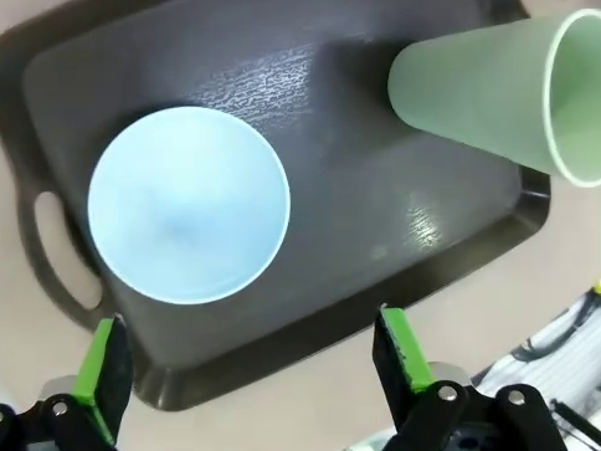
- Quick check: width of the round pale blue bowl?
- about 11.4 centimeters
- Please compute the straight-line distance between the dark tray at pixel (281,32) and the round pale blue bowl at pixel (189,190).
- about 12.1 centimeters
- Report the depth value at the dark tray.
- about 29.1 centimeters
